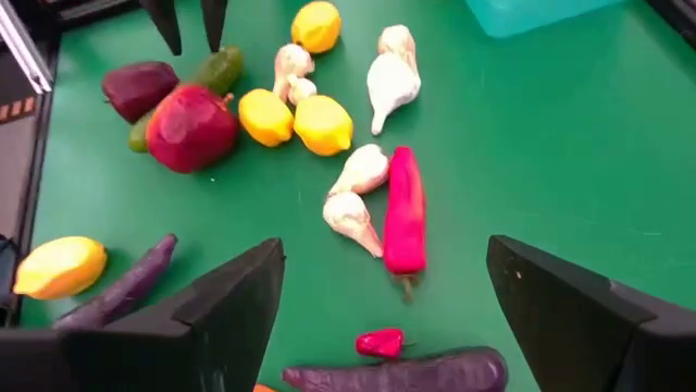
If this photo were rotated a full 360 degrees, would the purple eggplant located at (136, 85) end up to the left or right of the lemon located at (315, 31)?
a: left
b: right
a
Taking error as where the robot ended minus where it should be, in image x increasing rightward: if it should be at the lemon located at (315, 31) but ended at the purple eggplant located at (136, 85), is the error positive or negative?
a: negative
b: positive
a
